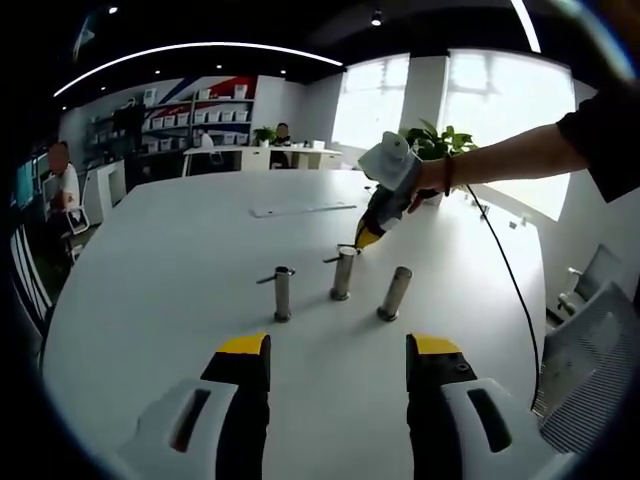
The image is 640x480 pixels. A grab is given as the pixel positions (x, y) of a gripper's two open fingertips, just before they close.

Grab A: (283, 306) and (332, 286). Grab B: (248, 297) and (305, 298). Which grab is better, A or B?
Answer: B

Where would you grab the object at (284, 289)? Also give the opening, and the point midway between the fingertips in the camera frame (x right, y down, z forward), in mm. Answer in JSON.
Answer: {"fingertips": [[247, 303], [303, 288]], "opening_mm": 62, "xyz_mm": [-56, 53, 200]}

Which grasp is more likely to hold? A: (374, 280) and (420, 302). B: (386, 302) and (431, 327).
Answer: A

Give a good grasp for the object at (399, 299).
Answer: [[377, 284], [415, 302]]

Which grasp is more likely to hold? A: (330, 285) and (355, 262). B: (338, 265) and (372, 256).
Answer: A

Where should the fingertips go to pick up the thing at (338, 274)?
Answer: [[321, 277], [362, 268]]

